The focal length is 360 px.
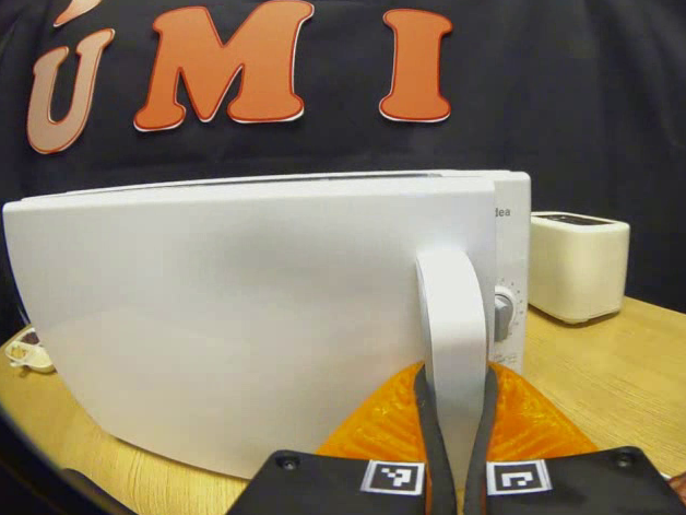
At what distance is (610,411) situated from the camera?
0.711 ft

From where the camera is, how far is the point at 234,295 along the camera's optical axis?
0.135 m

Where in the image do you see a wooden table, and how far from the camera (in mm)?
(671, 383), 212 mm

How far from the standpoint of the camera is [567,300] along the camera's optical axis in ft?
1.230

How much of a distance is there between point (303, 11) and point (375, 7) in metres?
0.157

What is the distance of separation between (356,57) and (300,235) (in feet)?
2.098

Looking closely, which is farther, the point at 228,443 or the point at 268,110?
the point at 268,110

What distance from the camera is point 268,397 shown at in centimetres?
14.7

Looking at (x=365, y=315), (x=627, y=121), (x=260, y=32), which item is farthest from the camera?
(x=627, y=121)

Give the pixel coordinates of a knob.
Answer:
[504,314]

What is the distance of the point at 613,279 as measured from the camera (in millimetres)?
356

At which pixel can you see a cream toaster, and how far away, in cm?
(576, 265), 35.9 cm

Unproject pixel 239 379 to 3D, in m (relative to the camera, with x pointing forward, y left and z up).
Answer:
(0.146, 0.050, -0.062)

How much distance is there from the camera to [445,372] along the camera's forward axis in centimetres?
11.0

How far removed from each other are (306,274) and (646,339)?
0.431 metres

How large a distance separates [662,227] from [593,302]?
503 millimetres

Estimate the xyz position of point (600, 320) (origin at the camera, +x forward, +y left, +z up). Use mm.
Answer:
(385, -346, -116)

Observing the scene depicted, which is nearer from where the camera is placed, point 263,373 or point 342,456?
point 342,456

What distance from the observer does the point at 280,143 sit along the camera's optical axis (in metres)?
0.629

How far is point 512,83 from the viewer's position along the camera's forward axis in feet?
2.115

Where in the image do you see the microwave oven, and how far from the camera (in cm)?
(243,305), 13.6 cm
